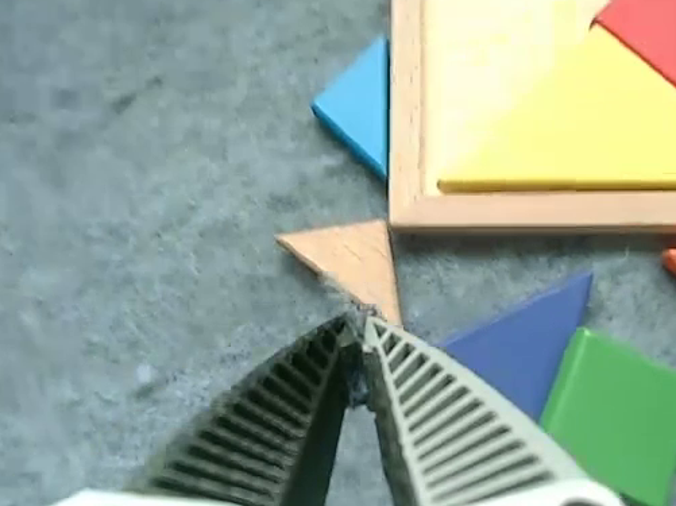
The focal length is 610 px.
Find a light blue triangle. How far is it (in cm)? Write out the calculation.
Pixel: (350, 107)
Endpoints: (312, 107), (387, 107)
Size in the image = 387 − 312 = 75 px
Physical size ≈ 2.4 cm
Distance from the camera = focal length × physical size ÷ size in the image = 610 × 2.4 ÷ 75 = 19.5 cm
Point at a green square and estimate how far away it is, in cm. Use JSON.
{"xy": [620, 408], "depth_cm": 15.8}
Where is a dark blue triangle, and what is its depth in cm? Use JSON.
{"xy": [514, 350], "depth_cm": 16.8}
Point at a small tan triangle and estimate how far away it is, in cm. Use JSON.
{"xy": [350, 253], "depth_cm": 18.2}
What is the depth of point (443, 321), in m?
0.182
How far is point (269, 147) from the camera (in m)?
0.202
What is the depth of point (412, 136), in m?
0.187
